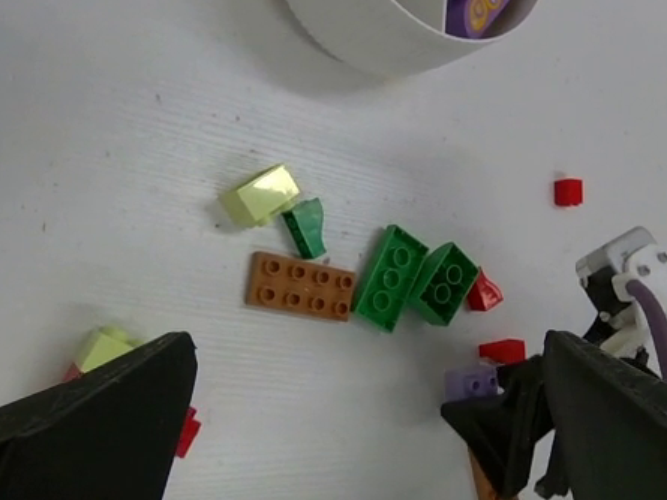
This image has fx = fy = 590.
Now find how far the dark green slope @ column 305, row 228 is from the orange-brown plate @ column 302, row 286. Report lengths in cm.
3.4 cm
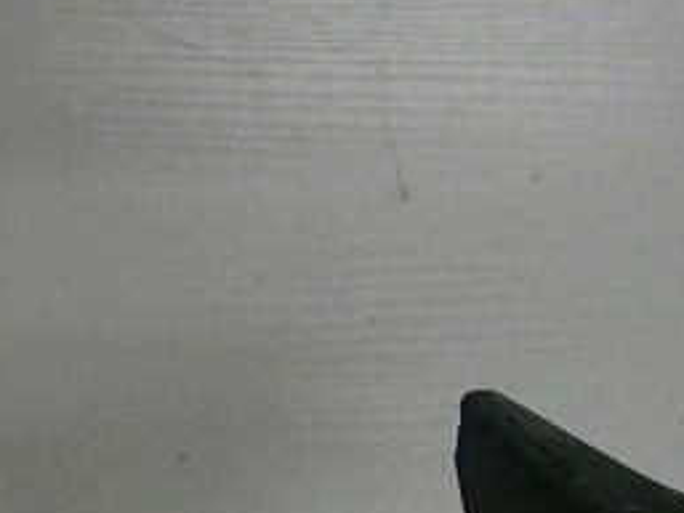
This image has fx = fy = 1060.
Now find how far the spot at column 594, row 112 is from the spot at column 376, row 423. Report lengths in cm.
10.8 cm
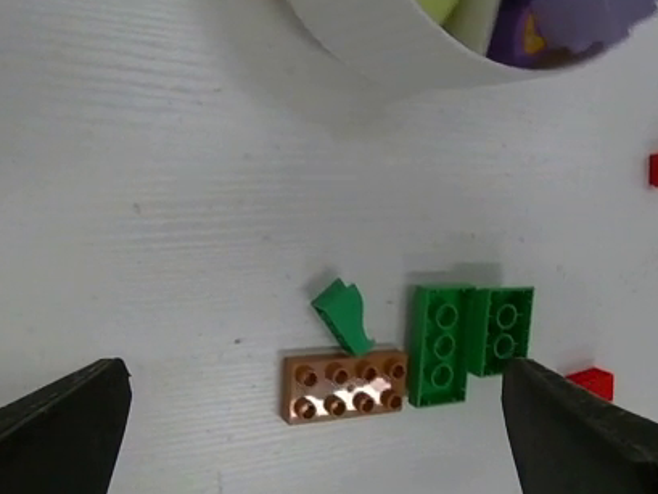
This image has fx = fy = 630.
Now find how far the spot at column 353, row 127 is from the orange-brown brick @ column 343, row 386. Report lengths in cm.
12.3 cm
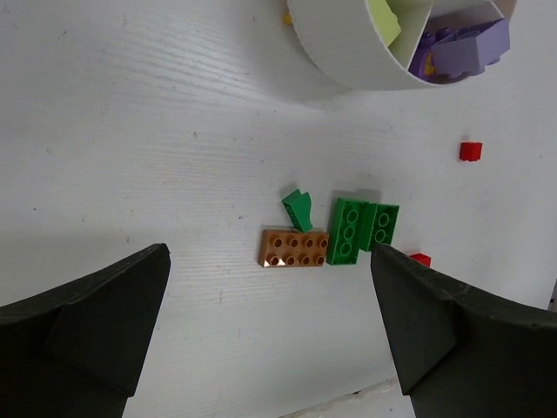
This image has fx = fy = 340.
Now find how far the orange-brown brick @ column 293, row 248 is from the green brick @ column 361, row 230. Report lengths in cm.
7.4 cm
